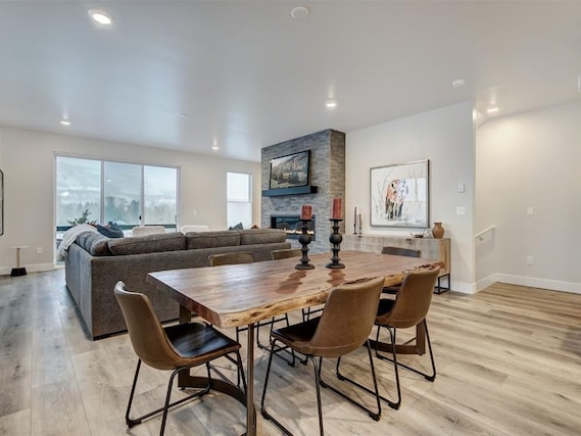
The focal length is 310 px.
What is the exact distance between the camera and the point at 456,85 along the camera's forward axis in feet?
11.7

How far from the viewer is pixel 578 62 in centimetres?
307

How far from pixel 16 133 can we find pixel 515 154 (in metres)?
8.52

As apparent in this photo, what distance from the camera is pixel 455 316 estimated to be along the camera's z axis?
3.28 m

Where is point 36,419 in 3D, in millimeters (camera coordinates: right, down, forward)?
(-1355, 1073, 1651)

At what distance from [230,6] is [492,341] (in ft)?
11.3

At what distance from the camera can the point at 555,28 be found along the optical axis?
2507mm

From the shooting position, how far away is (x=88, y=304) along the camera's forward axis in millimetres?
2733

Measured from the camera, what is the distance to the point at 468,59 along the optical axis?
118 inches

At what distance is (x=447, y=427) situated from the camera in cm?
156

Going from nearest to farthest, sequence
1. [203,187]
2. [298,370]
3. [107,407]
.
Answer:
[107,407], [298,370], [203,187]

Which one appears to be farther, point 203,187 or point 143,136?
point 203,187

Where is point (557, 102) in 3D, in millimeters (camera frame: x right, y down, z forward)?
(3657, -1583, 4135)

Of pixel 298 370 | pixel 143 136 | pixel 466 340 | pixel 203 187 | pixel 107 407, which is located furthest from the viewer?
pixel 203 187

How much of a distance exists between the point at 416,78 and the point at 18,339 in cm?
466

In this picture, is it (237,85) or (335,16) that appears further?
(237,85)

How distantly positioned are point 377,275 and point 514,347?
160 centimetres

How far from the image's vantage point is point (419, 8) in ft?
7.45

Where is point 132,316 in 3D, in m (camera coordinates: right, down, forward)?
(-0.68, 0.42, 1.32)

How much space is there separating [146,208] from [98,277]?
4.87m

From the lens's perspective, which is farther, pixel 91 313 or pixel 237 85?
pixel 237 85

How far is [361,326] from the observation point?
1.50m

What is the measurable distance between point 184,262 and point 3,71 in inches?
114
